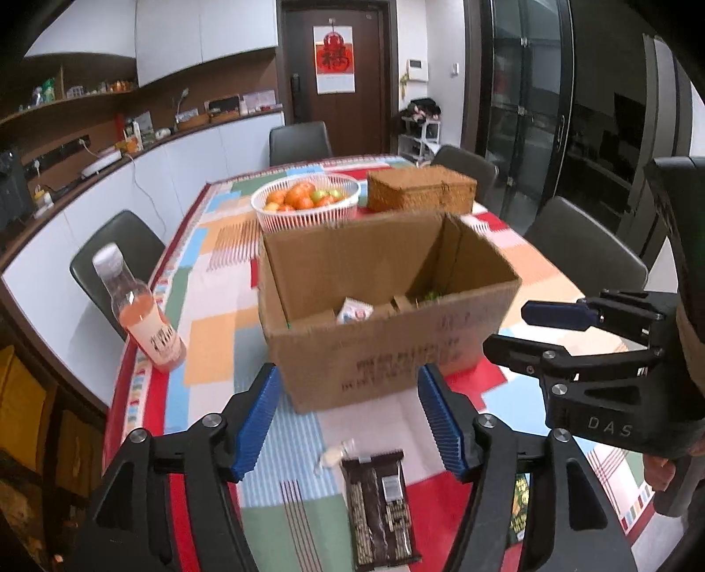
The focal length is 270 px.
Camera distance of the surface at (226, 256)? Give it in cm.
Answer: 55 cm
Camera distance of the surface at (334, 119)? Give it in cm.
Answer: 205 cm
Camera distance of the surface at (438, 122)? Give it in cm.
Answer: 183 cm
Camera distance of the surface at (439, 196)? Give it in cm.
Answer: 58 cm
Camera distance of the surface at (451, 151)? Give it in cm.
Answer: 88 cm
Camera distance of the surface at (384, 81)? Give it in cm.
Answer: 183 cm
